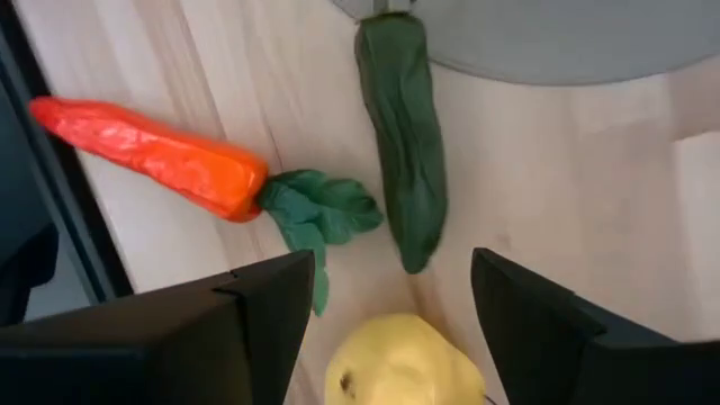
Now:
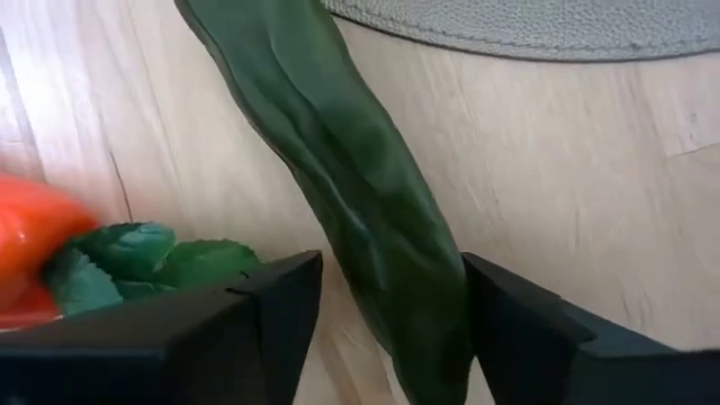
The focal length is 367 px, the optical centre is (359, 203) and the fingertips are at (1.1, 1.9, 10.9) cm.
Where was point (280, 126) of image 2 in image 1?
[392, 122]
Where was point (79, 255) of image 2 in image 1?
[279, 185]
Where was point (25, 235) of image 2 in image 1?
[251, 179]
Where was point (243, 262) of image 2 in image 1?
[355, 191]
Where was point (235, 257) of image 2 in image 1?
[352, 187]
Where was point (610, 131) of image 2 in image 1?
[551, 122]
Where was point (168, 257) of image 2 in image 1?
[318, 187]
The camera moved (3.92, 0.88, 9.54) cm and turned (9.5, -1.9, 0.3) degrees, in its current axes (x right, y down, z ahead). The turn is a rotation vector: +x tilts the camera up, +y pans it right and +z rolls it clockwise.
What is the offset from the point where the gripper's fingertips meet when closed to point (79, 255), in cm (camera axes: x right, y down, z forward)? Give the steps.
In image 1: (279, 185)
Lens distortion: small
Corrected for the turn = (279, 185) rotated by (-9.5, 1.9, -0.3) degrees = (291, 246)
Shift in x = 291 - 79 = 212 px
Pixels from centre = 291 - 359 = -68 px
Depth = (focal length * move right - pixels from centre * move ahead) / shift = (367 * 3.92 - (-68) * 9.54) / 212 = (1438.64 - (-648.72)) / 212 = 2087.36 / 212 = 9.8 cm
Right of the camera = (x - centre x) * depth / focal length = (79 - 359) * 9.8 / 367 = -7.5 cm
Down from the camera = (y - centre y) * depth / focal length = (255 - 203) * 9.8 / 367 = 1.4 cm
From the fingertips = (right, down, depth) - fingertips = (-7.5, 1.4, 9.8) - (1.1, 1.9, 10.9) = (-8.6, -0.5, -1.1) cm
Between the fingers? no
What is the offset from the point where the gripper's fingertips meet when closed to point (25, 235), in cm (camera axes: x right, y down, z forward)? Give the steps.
In image 1: (251, 179)
Lens distortion: small
Corrected for the turn = (251, 179) rotated by (-9.5, 1.9, -0.3) degrees = (264, 240)
Shift in x = 264 - 25 = 239 px
Pixels from centre = 264 - 359 = -95 px
Depth = (focal length * move right - pixels from centre * move ahead) / shift = (367 * 3.92 - (-95) * 9.54) / 239 = (1438.64 - (-906.3)) / 239 = 2344.94 / 239 = 9.8 cm
Right of the camera: about -9.1 cm
Down from the camera: about 0.9 cm
From the fingertips = (right, down, depth) - fingertips = (-9.1, 0.9, 9.8) - (1.1, 1.9, 10.9) = (-10.2, -1.0, -1.1) cm
Between the fingers? no
